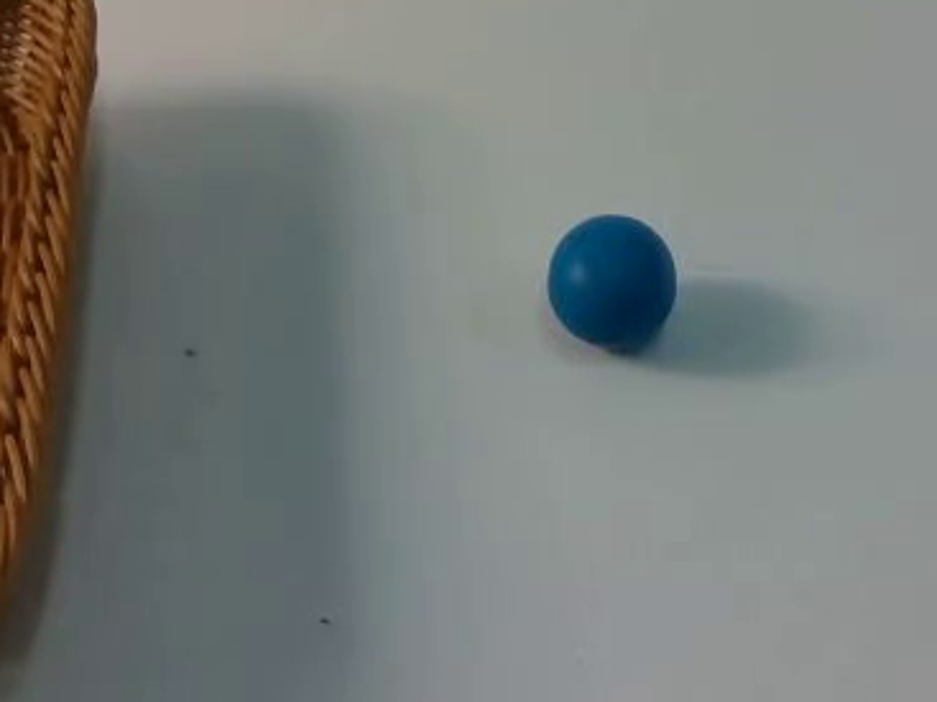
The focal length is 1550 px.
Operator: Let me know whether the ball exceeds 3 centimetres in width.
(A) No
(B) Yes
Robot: (B)
